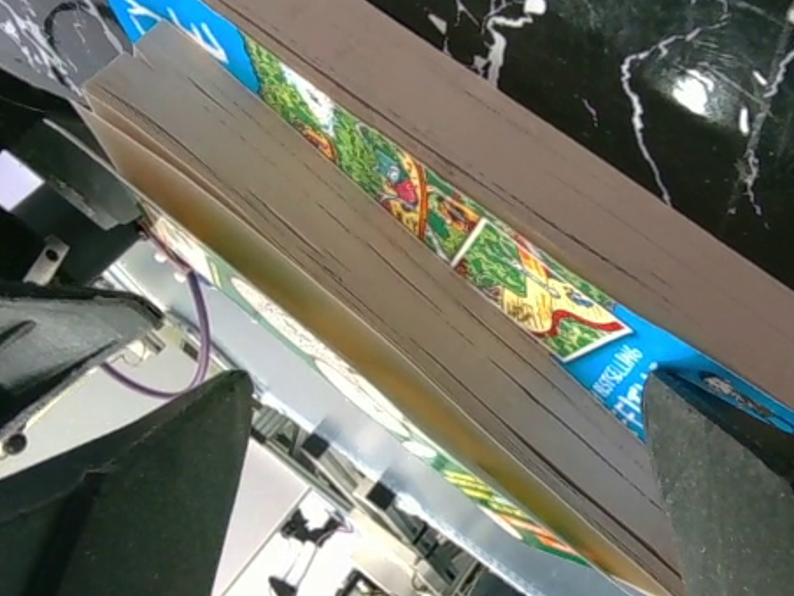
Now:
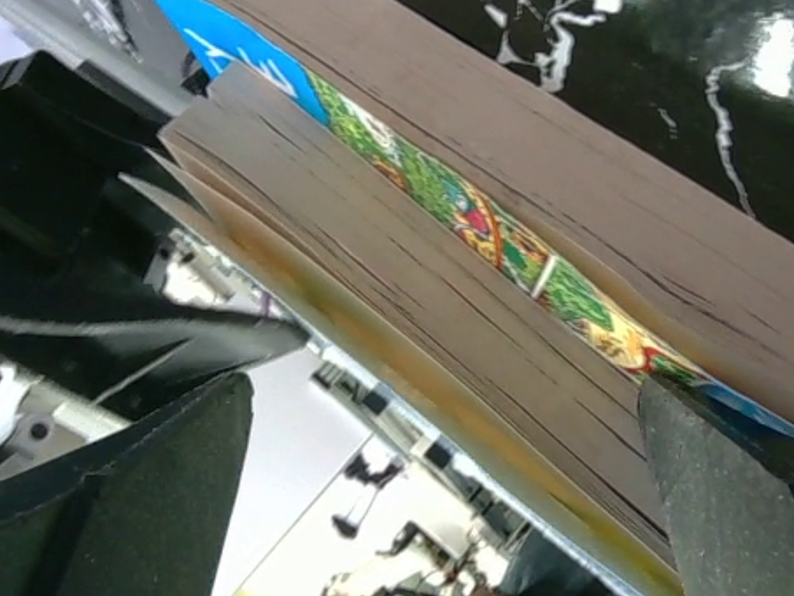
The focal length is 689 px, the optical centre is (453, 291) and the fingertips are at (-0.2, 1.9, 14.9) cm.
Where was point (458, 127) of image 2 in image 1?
[397, 101]
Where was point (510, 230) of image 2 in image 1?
[441, 200]
